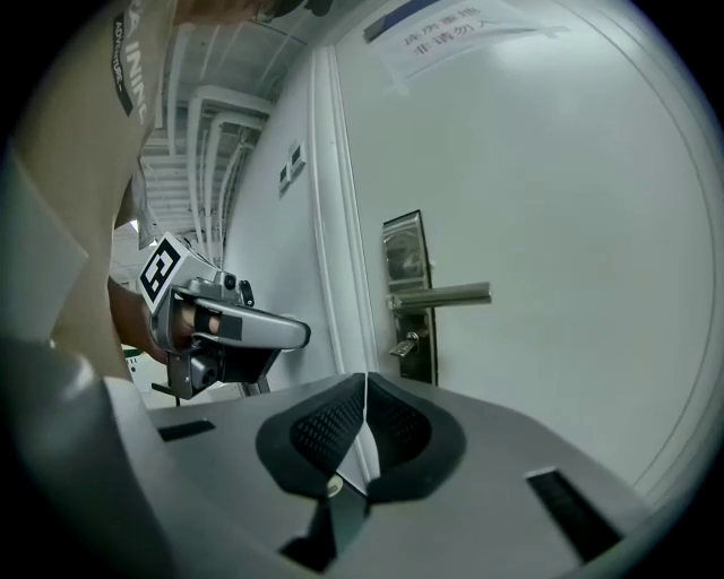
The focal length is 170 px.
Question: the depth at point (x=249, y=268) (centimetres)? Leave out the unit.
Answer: 111.3

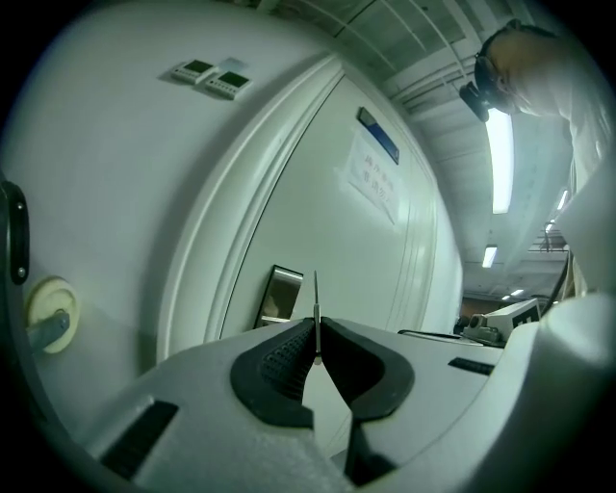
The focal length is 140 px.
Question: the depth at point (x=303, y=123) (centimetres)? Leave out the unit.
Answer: 30.7

